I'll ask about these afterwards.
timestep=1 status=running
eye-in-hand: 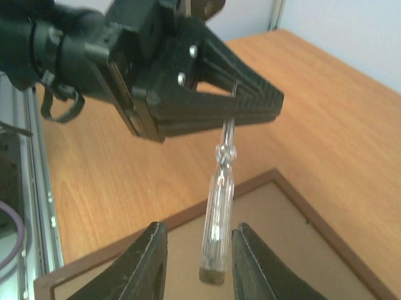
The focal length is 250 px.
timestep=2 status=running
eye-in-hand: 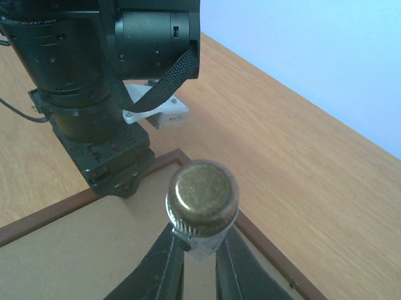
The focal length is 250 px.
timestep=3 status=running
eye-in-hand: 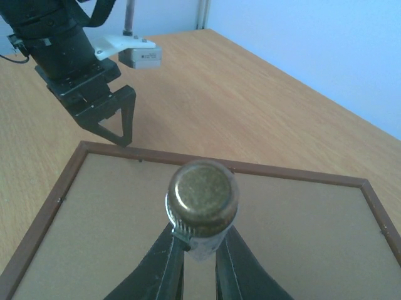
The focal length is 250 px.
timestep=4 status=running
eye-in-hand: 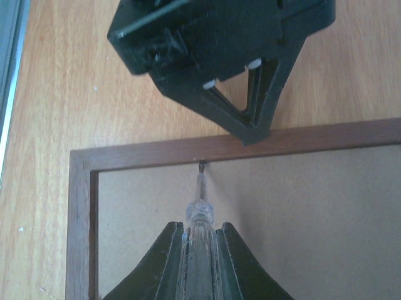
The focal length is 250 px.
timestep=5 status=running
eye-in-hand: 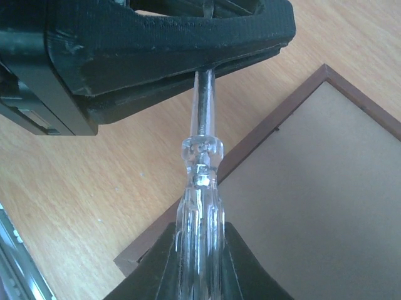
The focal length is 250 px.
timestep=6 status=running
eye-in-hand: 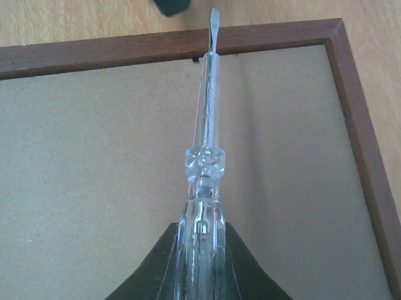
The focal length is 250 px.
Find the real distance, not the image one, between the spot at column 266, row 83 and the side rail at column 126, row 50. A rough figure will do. ~10 centimeters.
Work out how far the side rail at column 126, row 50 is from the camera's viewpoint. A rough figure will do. ~16 centimeters.
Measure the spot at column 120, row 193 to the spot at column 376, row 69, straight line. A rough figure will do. ~22 centimeters.
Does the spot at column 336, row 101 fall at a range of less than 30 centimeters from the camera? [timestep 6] Yep.
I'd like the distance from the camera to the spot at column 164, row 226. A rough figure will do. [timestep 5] ~24 centimeters.
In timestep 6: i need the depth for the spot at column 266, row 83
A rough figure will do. ~18 centimeters.
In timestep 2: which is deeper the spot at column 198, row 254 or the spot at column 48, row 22 The spot at column 48, row 22.
